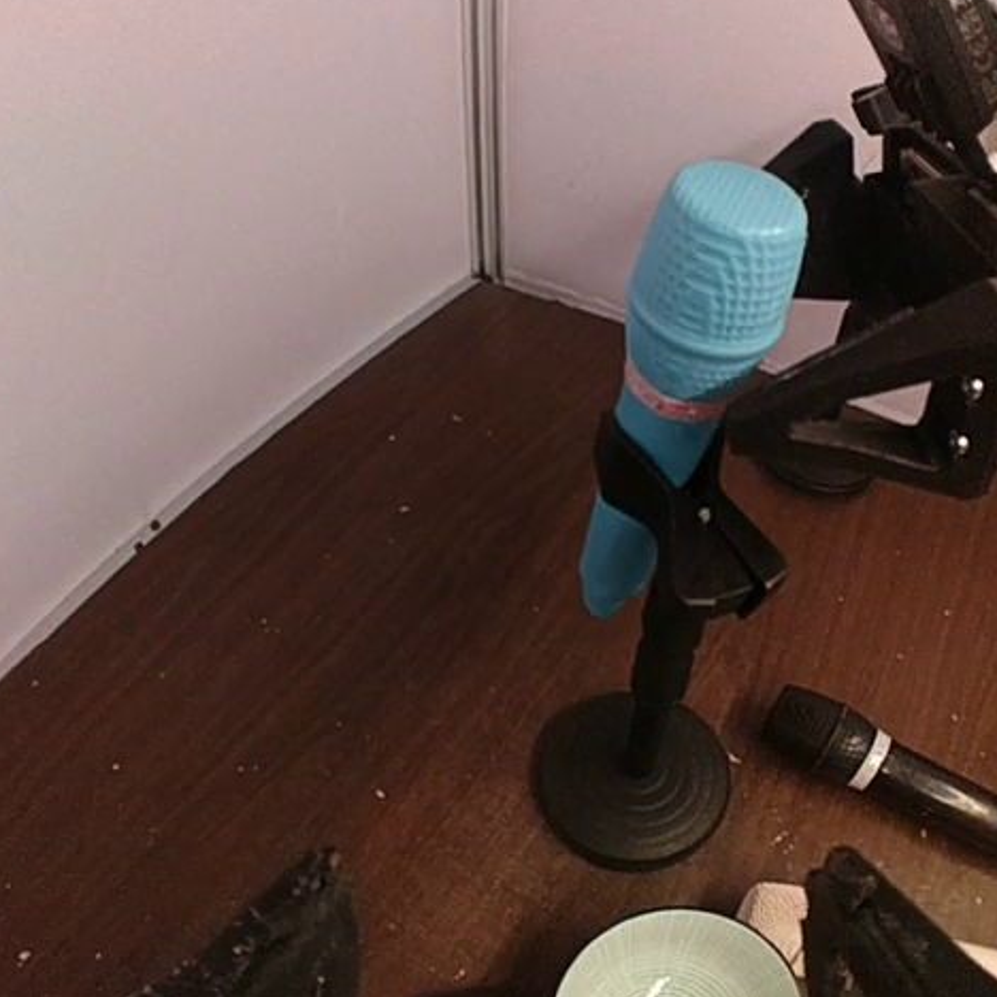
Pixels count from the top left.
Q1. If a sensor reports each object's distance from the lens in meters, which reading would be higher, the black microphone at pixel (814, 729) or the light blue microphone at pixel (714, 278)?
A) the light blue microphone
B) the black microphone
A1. B

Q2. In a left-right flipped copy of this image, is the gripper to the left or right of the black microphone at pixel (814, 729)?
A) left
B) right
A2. B

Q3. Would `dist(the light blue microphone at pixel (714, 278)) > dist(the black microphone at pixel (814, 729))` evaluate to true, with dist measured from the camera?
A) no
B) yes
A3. A

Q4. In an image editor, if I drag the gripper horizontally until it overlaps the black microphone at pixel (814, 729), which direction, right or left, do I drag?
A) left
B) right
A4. B

